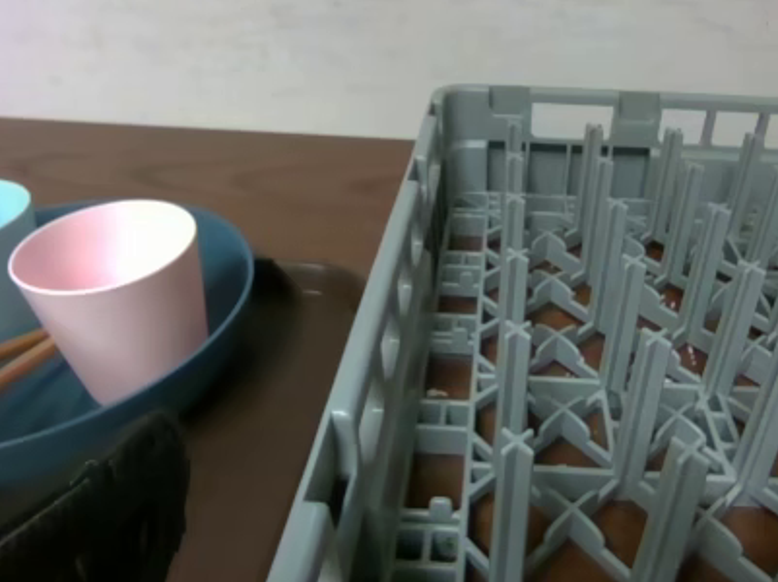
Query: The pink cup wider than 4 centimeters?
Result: Yep
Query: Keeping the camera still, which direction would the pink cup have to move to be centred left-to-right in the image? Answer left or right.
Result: Right
